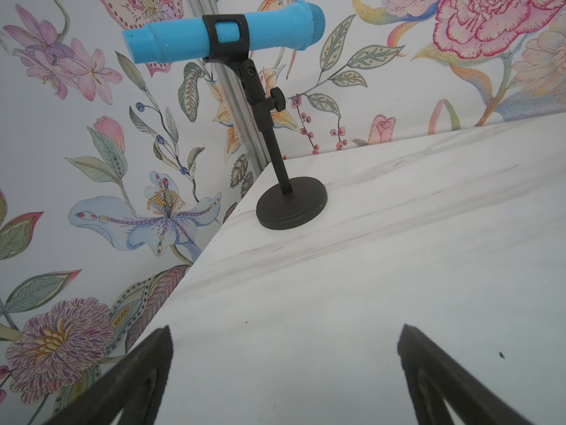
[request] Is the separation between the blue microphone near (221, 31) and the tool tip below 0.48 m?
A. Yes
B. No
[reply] A
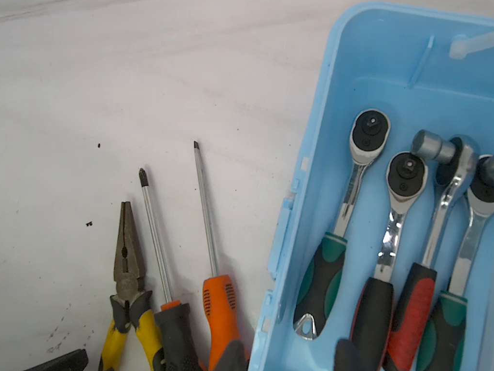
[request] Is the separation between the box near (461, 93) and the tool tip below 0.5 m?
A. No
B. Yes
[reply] B
